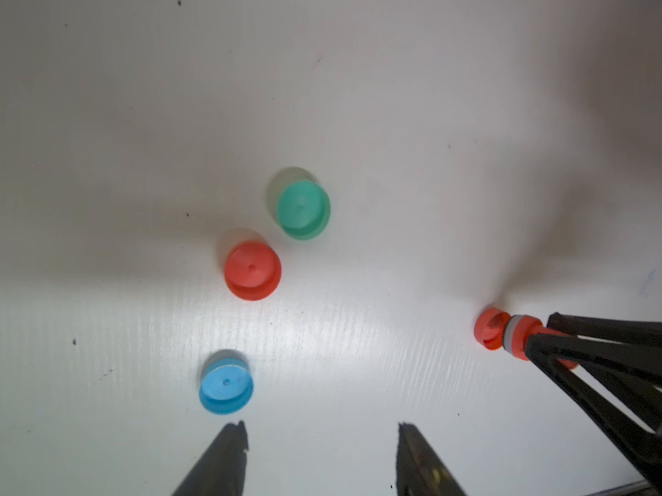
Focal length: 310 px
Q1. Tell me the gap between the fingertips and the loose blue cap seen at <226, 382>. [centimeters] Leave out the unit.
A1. 8

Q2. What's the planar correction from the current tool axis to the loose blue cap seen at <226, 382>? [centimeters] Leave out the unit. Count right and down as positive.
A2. (-5, 3)

